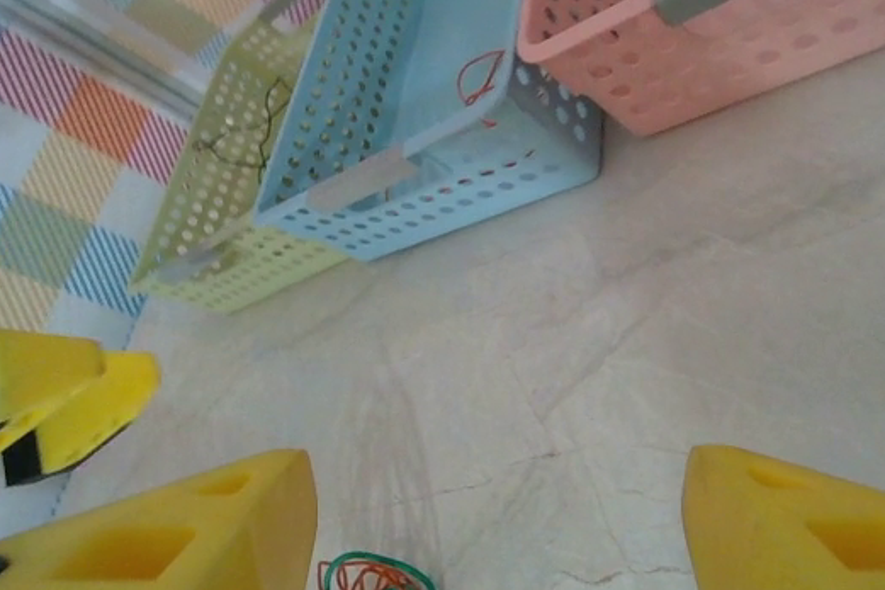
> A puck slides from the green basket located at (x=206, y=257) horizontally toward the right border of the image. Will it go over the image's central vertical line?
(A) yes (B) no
(A)
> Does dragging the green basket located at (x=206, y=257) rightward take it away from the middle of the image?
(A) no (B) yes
(A)
